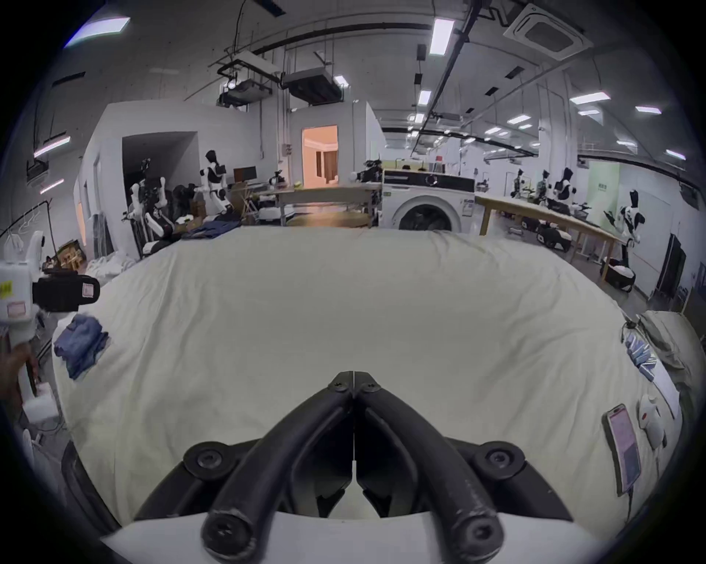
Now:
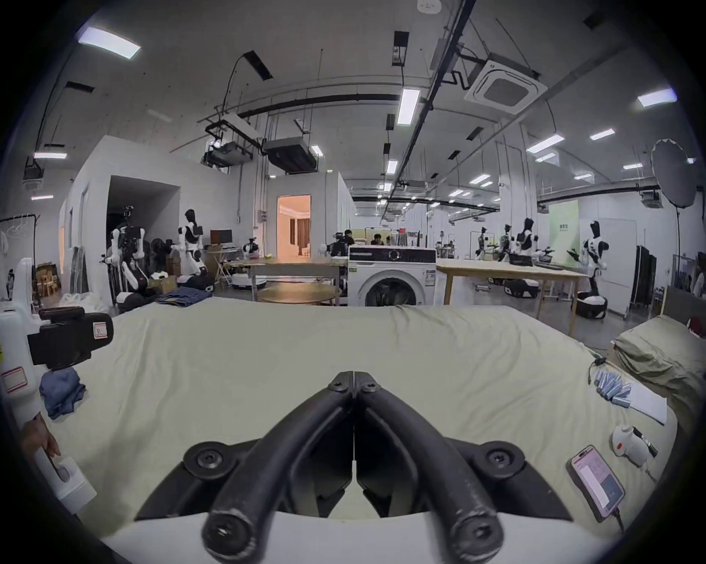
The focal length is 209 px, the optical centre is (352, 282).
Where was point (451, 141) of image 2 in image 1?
[488, 77]
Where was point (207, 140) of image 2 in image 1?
[221, 82]
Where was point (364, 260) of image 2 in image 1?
[399, 184]
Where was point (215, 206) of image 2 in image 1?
[236, 145]
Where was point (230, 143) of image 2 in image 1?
[245, 81]
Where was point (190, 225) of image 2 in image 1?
[212, 165]
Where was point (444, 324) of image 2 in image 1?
[485, 252]
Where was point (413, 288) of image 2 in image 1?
[449, 217]
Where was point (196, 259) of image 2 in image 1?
[221, 198]
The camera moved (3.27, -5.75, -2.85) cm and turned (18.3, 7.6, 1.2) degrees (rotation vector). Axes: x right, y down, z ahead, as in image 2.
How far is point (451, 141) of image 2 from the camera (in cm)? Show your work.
In image 1: (488, 77)
Lens distortion: too large to triangulate
Depth by eye ≈ 657.2 cm
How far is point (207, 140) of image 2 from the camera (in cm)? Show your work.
In image 1: (221, 82)
Lens distortion: too large to triangulate
Depth by eye ≈ 412.7 cm
